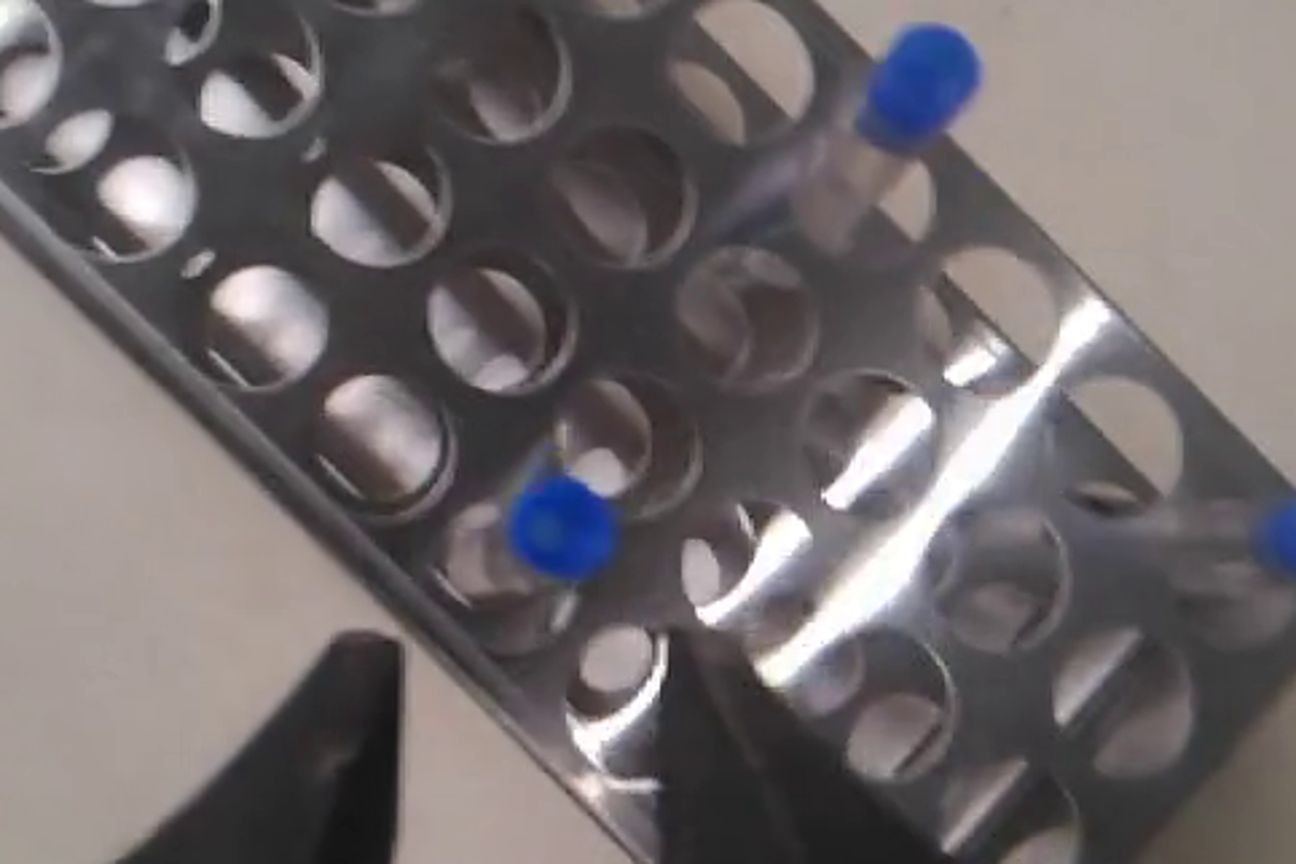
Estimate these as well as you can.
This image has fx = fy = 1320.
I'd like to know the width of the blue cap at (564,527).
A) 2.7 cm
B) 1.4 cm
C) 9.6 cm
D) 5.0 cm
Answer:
B
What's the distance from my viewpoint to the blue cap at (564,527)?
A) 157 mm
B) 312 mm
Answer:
A
